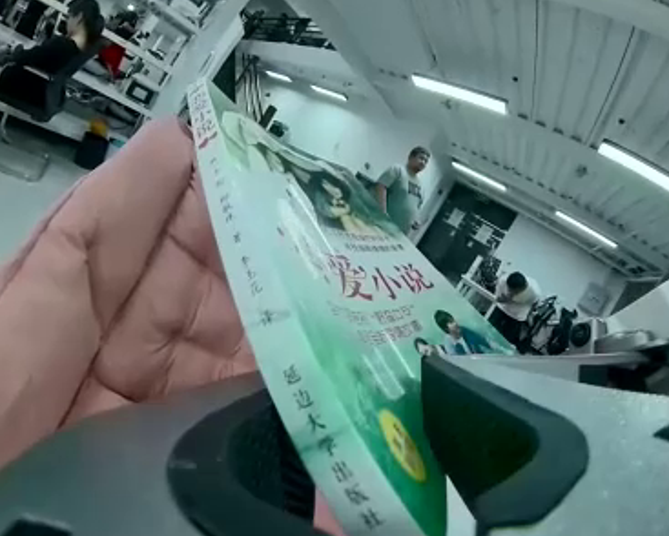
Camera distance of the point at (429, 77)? 2756 millimeters
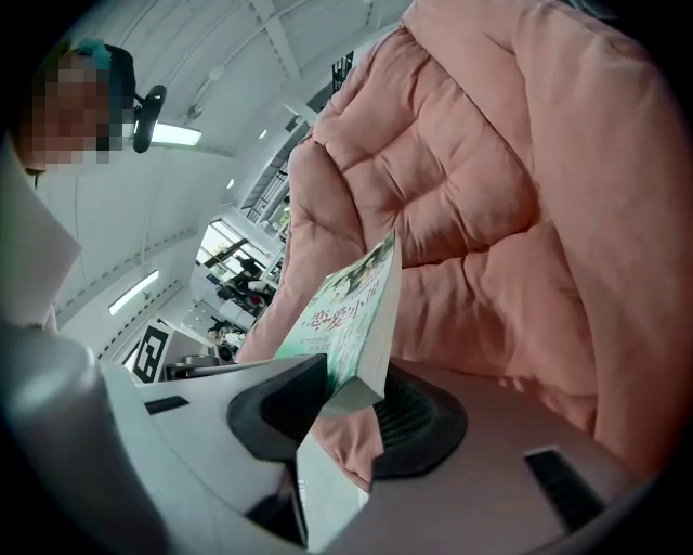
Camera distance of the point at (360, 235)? 398 millimeters
